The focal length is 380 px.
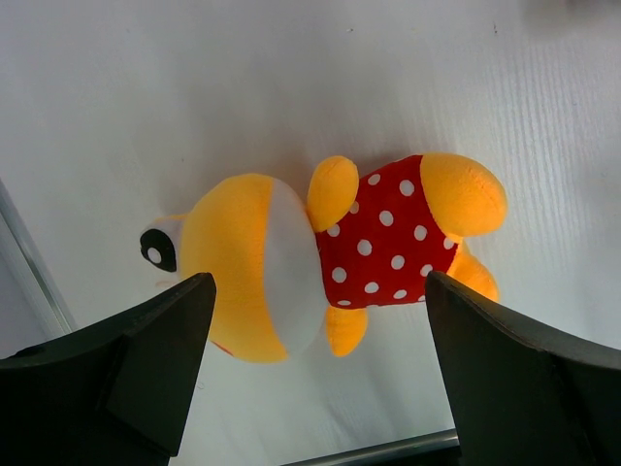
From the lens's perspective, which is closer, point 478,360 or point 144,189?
point 478,360

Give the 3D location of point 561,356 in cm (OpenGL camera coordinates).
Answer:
(4.4, -2.2, -6.8)

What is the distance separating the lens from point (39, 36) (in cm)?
24.2

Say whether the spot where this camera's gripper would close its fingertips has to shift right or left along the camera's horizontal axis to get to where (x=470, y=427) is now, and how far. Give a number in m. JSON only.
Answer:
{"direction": "right", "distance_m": 0.042}

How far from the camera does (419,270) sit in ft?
0.673

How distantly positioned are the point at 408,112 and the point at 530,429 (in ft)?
0.661

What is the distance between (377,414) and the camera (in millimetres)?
298

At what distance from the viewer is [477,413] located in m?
0.099

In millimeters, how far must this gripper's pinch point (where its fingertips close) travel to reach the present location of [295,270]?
40

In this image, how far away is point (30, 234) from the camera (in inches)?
10.97

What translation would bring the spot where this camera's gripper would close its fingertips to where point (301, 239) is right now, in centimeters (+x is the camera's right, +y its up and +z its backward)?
(-0.8, 1.6, -4.2)

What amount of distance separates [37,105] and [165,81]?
92mm

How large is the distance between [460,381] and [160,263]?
0.163 m

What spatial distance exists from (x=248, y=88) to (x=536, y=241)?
21.5 cm

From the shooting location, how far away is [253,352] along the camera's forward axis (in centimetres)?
19.9

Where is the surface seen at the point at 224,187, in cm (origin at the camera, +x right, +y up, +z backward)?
(-4.6, 2.3, -19.2)

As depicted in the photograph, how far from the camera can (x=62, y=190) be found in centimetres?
26.8

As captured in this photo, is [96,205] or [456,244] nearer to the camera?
[456,244]

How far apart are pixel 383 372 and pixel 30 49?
331mm

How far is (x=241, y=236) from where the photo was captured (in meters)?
0.179

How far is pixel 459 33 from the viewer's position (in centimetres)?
22.5

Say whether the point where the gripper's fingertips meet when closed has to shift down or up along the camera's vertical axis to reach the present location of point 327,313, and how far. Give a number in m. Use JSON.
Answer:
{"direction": "down", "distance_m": 0.030}

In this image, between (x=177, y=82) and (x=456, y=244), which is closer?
(x=456, y=244)

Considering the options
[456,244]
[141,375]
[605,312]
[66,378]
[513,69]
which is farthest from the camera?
[605,312]

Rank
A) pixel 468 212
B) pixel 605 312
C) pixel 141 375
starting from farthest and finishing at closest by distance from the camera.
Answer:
pixel 605 312 → pixel 468 212 → pixel 141 375

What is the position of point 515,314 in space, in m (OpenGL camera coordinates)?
(0.052, -0.021, -0.099)

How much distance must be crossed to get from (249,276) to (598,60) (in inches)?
9.39
